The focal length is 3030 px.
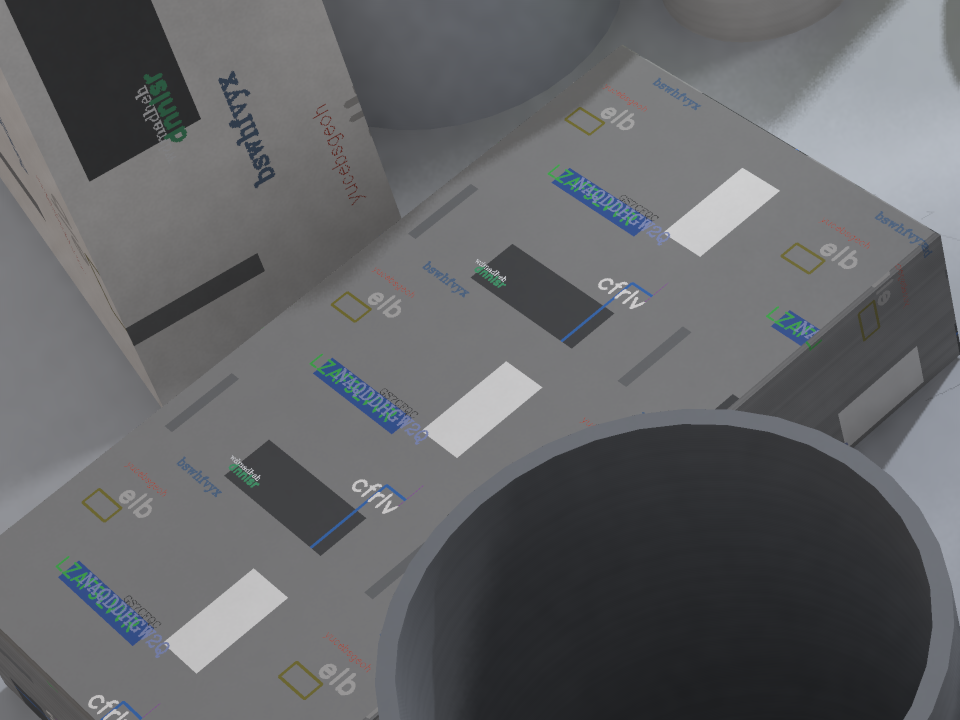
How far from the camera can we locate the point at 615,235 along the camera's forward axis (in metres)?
0.59

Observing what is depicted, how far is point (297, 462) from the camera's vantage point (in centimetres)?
57.5

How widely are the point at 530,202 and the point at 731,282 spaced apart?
50 millimetres

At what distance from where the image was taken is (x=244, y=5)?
587 mm

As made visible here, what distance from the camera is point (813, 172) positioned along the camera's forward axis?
1.948 feet

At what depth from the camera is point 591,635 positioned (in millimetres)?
489

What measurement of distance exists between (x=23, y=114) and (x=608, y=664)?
166mm

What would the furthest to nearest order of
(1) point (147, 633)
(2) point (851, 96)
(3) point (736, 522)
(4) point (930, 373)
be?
(2) point (851, 96), (4) point (930, 373), (1) point (147, 633), (3) point (736, 522)

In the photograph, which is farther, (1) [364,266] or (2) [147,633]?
(1) [364,266]

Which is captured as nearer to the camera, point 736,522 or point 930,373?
point 736,522

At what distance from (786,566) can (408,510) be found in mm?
103

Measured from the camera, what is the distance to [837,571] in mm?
471

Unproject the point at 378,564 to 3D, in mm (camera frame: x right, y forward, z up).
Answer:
(-19, 554, -37)

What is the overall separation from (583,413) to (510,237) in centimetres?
5.1

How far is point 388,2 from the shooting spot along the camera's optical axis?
65.4 cm

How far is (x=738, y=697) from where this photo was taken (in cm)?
50.9

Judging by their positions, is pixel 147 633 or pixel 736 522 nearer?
pixel 736 522

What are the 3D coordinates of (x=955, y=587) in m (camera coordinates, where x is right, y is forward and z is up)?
(0.089, 0.565, -0.042)

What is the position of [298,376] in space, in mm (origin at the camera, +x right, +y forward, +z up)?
(-35, 590, -3)

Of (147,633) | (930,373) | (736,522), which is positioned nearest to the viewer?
(736,522)

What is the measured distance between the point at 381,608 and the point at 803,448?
0.12m

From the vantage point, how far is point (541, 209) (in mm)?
605

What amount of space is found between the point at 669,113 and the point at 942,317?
2.79 inches
